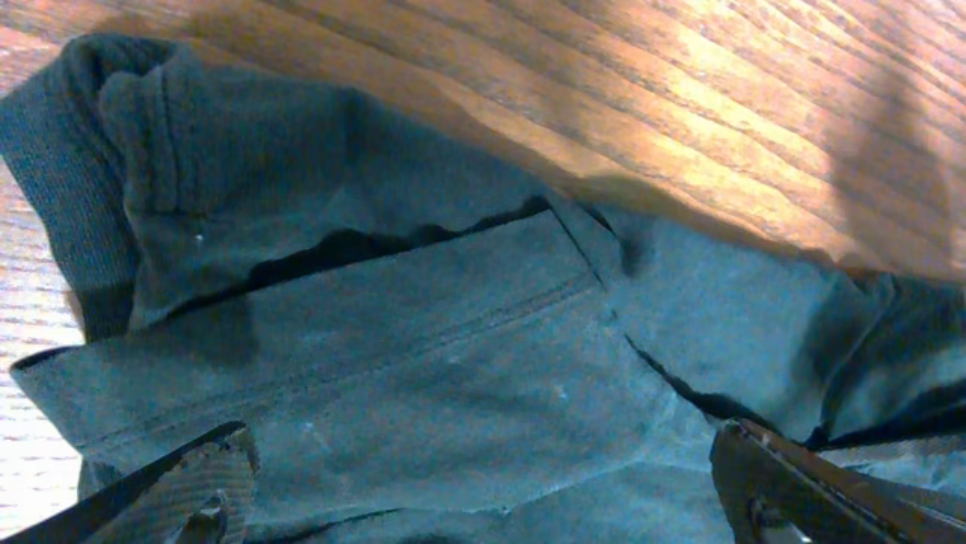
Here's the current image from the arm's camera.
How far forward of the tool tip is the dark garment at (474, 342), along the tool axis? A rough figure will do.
Close to 4 centimeters.
